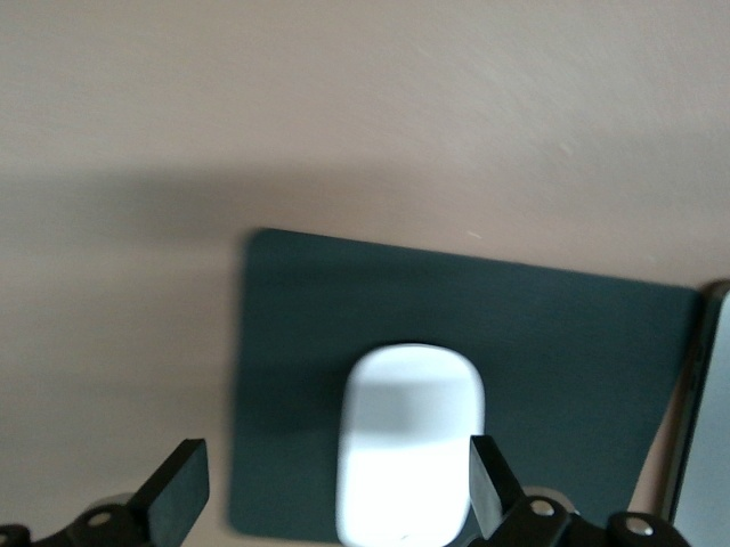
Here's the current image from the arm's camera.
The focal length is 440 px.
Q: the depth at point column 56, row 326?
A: Approximately 193 millimeters
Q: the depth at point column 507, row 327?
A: Approximately 200 millimeters
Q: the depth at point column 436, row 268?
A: Approximately 191 millimeters
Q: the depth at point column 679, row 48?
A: Approximately 168 millimeters
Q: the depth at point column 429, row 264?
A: Approximately 190 millimeters
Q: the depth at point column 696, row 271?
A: Approximately 194 millimeters
